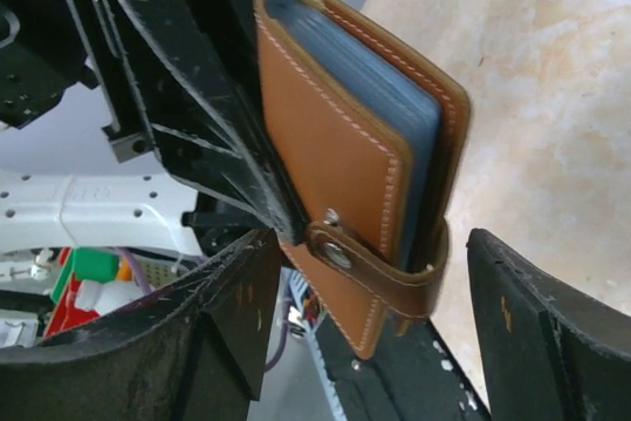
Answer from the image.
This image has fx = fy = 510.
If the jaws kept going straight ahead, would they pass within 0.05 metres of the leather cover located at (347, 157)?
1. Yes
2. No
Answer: 1
